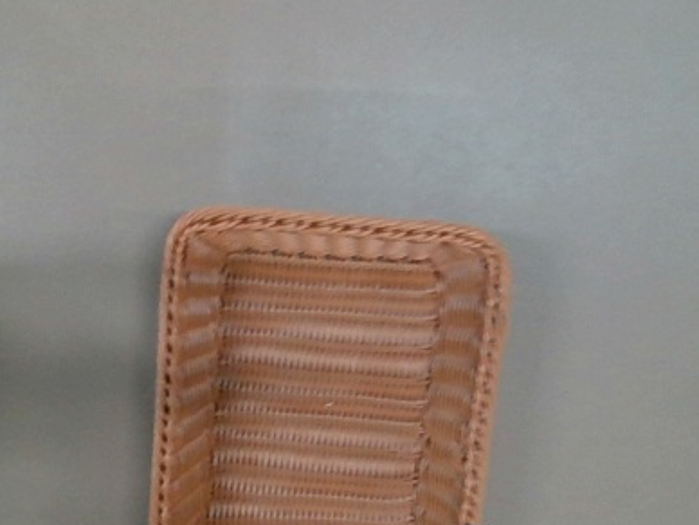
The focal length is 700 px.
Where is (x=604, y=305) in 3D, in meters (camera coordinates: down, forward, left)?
(0.035, 0.564, -0.201)

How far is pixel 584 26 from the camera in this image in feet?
1.778

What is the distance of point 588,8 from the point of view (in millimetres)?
541

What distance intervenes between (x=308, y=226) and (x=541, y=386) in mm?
234

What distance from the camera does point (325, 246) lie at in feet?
1.752

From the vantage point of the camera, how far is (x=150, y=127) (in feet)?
1.755

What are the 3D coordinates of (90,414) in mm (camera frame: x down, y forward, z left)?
(125, 556, 213)

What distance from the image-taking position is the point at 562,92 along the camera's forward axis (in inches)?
21.50

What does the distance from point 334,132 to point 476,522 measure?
1.027ft

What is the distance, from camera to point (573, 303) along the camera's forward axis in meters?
0.563

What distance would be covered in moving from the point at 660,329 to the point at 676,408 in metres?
0.068

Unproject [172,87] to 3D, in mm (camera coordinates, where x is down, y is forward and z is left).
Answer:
(-134, 533, 137)

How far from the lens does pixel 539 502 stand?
57.9 centimetres

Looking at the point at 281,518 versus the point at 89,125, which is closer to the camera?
the point at 89,125

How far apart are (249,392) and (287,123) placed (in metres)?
0.215

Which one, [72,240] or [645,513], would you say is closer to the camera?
[72,240]

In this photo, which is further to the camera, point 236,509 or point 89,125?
point 236,509

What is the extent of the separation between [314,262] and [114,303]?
164mm

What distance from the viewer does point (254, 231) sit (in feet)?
1.680

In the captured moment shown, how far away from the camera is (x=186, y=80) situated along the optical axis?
533 millimetres

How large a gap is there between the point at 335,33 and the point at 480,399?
0.293 m
